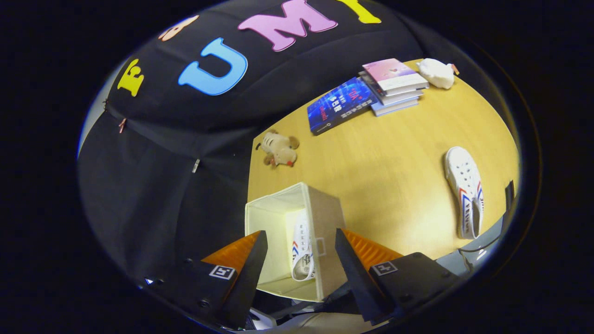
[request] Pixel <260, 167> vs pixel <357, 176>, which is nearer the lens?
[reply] pixel <357, 176>
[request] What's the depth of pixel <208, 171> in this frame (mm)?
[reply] 948 mm
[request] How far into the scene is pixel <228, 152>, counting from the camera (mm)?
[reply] 1045 mm
